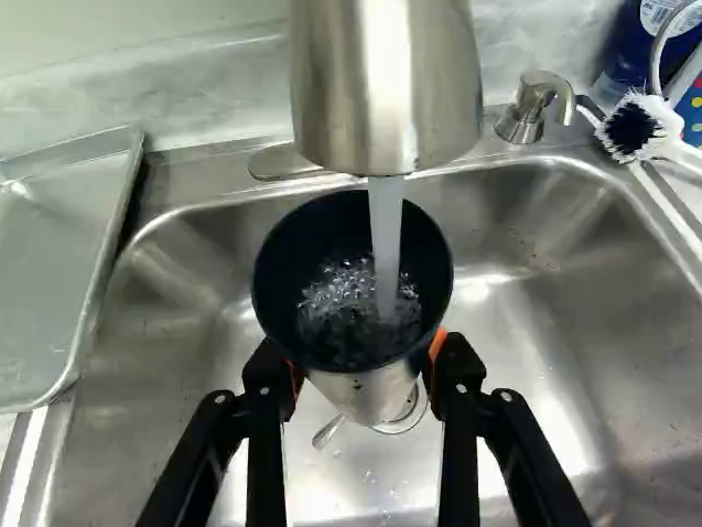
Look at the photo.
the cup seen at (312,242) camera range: 13.1cm.
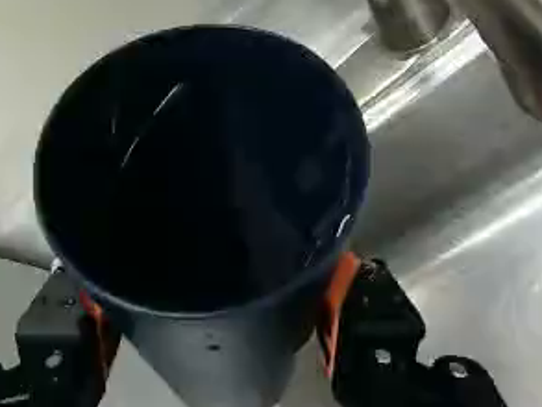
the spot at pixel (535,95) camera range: 14.9cm.
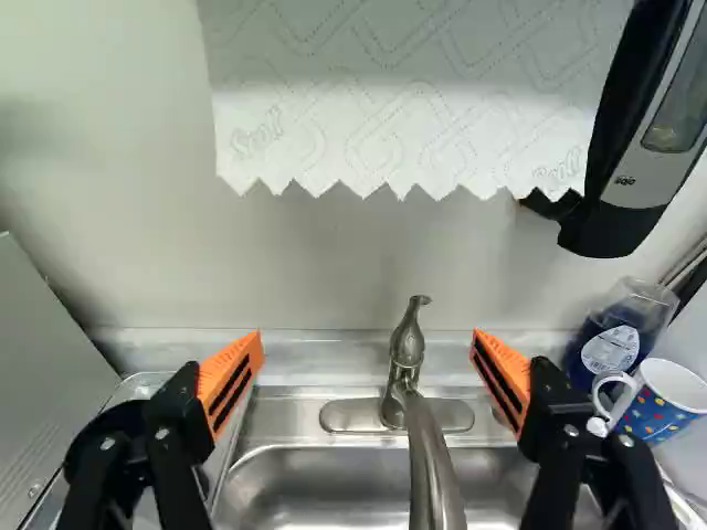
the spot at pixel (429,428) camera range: 23.7cm.
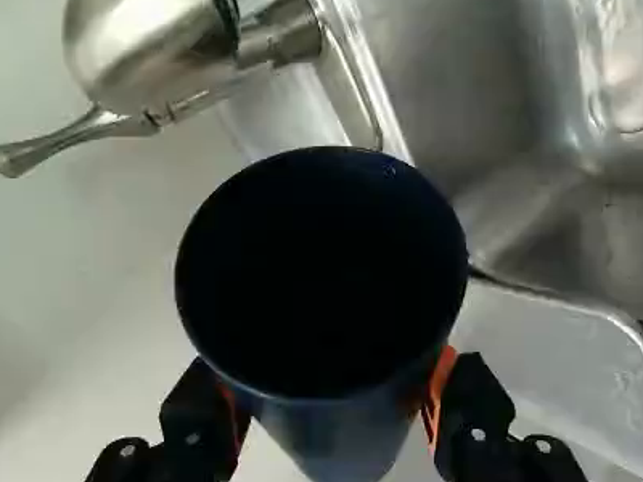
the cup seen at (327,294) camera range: 17.2cm.
